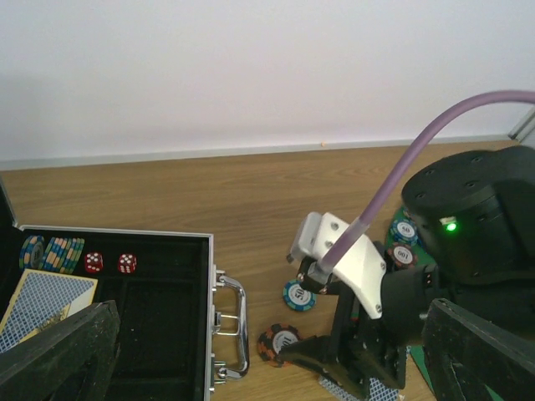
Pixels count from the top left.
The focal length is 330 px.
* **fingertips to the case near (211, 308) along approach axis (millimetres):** 178
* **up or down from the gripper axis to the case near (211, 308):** down
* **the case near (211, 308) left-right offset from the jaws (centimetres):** left: 5.6
